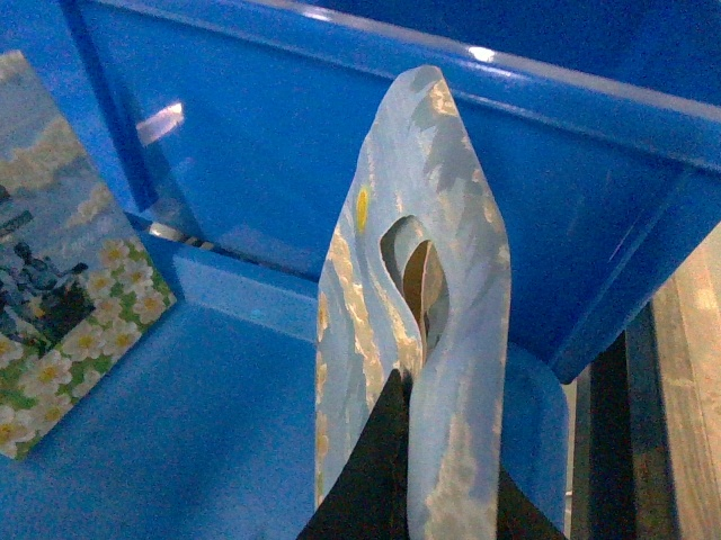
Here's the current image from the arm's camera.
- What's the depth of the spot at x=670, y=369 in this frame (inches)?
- roughly 9.6 inches
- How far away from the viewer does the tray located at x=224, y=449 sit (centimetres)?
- roughly 23.4 centimetres
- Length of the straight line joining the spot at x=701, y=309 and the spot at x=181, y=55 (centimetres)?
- roughly 33.3 centimetres
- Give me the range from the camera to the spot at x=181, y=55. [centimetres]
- roughly 21.5 centimetres
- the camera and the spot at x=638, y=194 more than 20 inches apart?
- no
